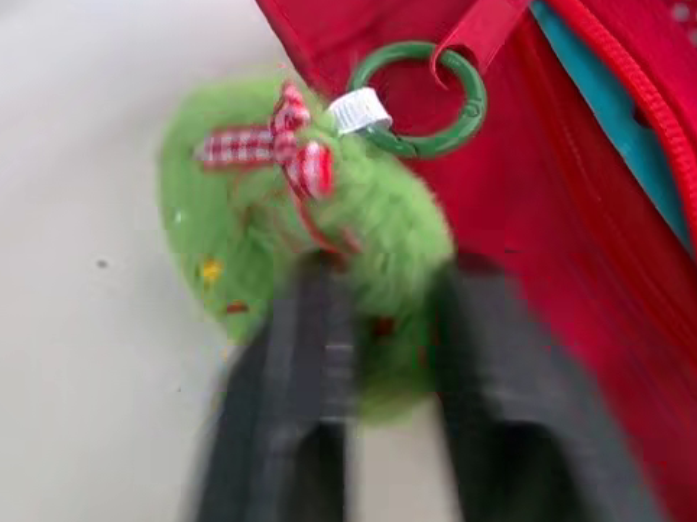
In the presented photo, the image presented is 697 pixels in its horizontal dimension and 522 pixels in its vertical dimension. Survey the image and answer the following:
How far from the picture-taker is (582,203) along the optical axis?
105 mm

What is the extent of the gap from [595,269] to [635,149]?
0.90 inches

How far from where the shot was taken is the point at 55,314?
0.124 m

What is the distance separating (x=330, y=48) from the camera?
0.108 m

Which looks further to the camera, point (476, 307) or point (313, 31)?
point (313, 31)

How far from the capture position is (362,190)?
0.085 meters

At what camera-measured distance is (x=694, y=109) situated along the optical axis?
10.0 centimetres

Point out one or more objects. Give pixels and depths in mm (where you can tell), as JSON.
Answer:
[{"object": "green ring", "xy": [418, 101]}, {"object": "green fluffy charm", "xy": [291, 216], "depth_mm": 92}]

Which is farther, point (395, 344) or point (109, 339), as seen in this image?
point (109, 339)

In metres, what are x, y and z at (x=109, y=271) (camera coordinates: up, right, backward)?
(-0.002, -0.055, -0.125)

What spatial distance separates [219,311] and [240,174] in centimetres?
3.0

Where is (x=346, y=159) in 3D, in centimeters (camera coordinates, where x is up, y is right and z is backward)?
(1.6, 0.0, -8.7)

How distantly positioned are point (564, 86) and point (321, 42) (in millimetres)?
48

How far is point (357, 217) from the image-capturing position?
0.085m

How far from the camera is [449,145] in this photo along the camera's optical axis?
9.3 centimetres

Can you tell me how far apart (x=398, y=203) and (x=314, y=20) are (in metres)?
0.047

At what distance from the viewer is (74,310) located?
0.404 ft
